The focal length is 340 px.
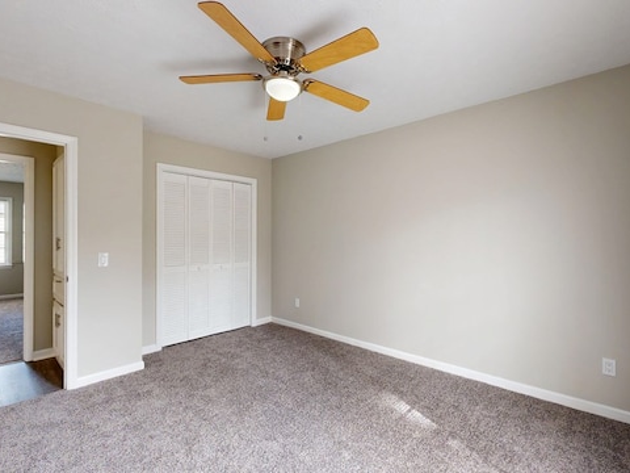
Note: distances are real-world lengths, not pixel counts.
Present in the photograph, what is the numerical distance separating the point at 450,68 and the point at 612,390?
249cm

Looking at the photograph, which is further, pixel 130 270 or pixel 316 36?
pixel 130 270

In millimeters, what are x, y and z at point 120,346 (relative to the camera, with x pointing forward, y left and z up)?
(3111, 1765, -992)

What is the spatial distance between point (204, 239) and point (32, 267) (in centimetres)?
172

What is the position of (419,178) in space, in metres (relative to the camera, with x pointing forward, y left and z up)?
(3.36, -1.04, 0.58)

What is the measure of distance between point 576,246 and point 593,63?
125cm

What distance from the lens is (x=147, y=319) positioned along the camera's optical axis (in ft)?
12.4

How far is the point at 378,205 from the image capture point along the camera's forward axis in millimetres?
3708

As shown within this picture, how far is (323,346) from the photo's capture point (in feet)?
12.8

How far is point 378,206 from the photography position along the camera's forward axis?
3.71 metres

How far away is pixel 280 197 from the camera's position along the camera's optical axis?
4840mm

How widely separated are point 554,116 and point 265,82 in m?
2.18

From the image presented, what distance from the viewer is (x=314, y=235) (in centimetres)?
439

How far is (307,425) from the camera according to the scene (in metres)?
2.29

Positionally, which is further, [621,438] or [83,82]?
[83,82]

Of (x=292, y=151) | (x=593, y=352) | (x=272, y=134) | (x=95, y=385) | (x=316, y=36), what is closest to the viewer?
(x=316, y=36)

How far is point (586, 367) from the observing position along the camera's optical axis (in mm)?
2424

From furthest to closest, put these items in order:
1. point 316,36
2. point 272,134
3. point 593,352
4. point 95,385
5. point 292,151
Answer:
point 292,151 > point 272,134 > point 95,385 > point 593,352 > point 316,36

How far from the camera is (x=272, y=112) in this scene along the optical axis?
8.06ft

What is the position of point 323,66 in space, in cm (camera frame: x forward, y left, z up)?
(185, -5, 93)

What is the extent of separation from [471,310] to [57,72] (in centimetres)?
374

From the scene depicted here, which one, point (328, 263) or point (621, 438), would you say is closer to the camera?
point (621, 438)

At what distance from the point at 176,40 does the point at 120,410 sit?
8.32ft
